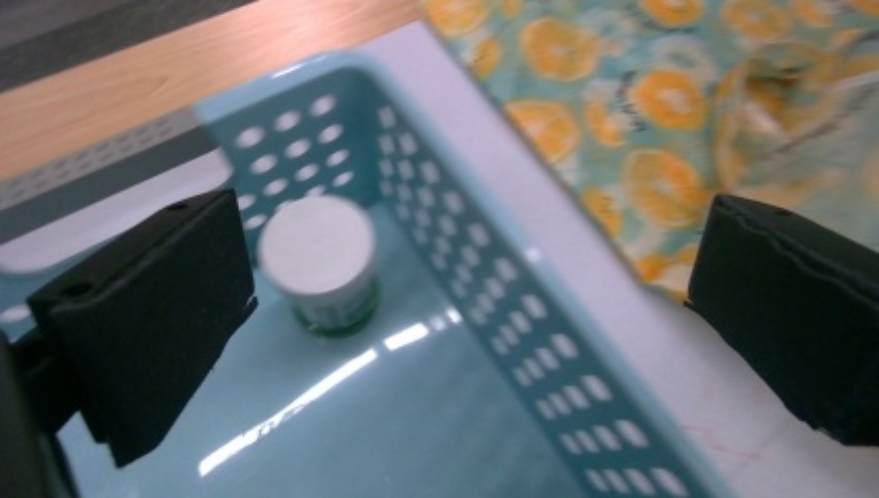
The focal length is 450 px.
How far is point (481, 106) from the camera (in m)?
0.27
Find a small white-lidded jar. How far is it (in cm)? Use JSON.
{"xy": [320, 258], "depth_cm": 16.0}
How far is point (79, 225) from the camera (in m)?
0.18
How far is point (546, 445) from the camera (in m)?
0.19
